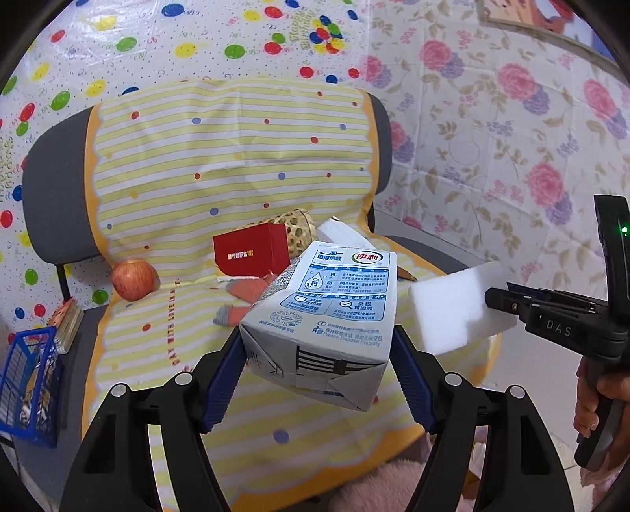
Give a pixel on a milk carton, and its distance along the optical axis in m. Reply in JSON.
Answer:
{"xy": [327, 311], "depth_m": 0.111}

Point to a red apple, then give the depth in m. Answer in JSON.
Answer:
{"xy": [133, 279], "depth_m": 0.307}

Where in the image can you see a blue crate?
(28, 378)

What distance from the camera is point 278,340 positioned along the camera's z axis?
3.73 inches

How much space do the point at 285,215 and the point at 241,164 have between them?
118 millimetres

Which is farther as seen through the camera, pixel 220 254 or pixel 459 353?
pixel 220 254

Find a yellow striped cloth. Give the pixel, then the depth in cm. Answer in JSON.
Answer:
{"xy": [221, 166], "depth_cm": 34.5}

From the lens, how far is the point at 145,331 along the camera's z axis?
0.861 ft

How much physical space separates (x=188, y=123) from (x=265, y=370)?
0.38 metres

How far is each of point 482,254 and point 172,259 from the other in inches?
29.52

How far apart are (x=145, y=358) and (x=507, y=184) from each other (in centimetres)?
79.6

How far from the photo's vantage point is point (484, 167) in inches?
19.14

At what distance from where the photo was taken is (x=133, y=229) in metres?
0.31

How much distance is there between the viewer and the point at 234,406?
0.618ft

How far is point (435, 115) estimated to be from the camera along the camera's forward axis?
0.53m

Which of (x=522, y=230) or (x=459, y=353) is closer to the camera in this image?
(x=459, y=353)

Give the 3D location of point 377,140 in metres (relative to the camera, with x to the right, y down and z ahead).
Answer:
(0.135, -0.284, 0.475)

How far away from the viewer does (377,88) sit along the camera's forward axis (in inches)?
24.86

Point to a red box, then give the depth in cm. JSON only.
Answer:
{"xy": [252, 256], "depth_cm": 35.2}

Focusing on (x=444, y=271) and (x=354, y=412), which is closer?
(x=354, y=412)

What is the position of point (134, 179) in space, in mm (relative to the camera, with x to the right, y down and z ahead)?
(-286, -139, 282)

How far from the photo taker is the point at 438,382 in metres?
0.07

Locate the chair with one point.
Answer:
(59, 189)
